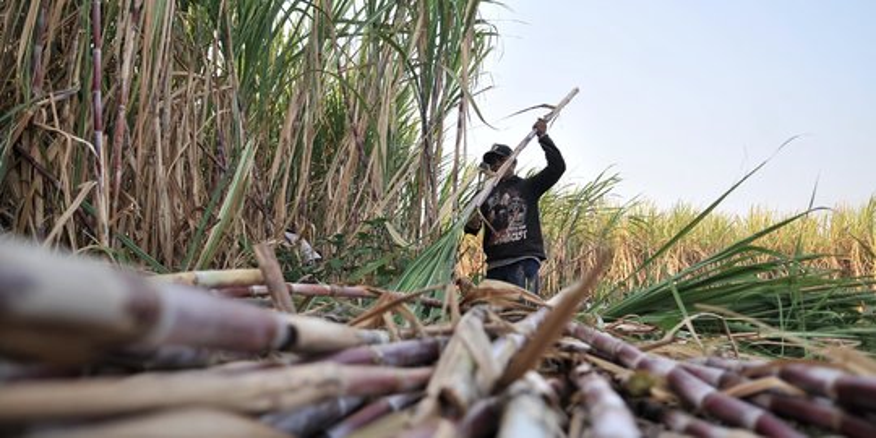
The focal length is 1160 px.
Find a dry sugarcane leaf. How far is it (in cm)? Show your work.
Position in the image: (386, 305)
Edge pixels: (351, 322), (430, 287)
Size in pixels = sqrt((430 - 351)**2 + (322 - 287)**2) = 86 px
Physical size ~ 23.8 cm
Distance from the camera = focal length * physical size / size in pixels = 1160 * 23.8 / 86 = 321.0 cm
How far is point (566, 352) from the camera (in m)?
3.20
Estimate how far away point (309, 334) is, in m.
2.85
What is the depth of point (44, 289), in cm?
250.8
